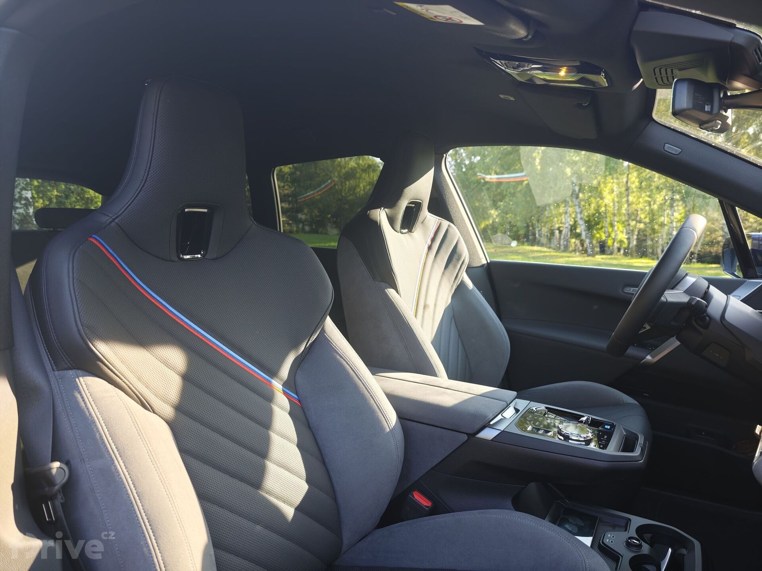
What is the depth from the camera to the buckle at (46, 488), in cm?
63.0
